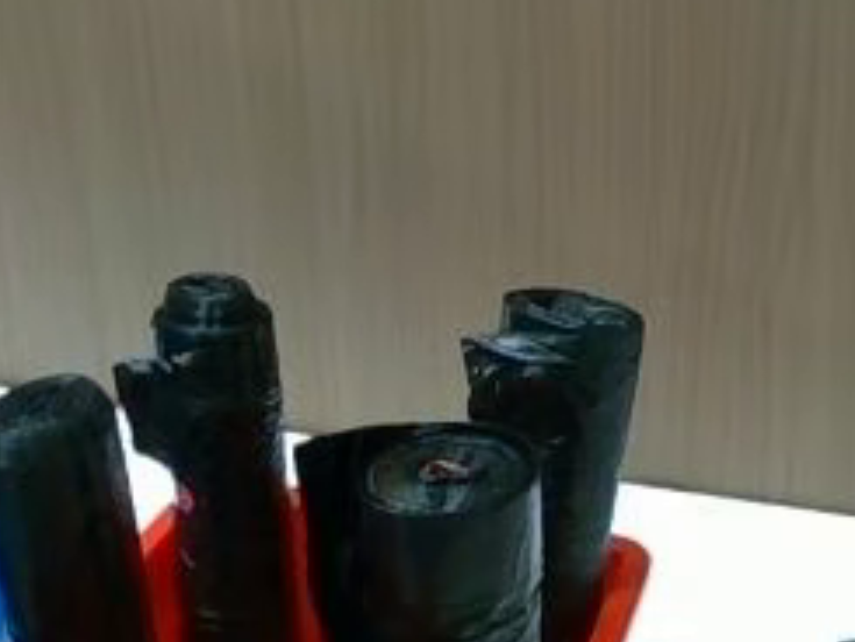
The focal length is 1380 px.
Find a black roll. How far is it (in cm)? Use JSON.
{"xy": [47, 469], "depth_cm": 36.1}
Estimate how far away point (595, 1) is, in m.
0.58
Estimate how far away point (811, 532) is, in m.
0.62
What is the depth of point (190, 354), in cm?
44.8
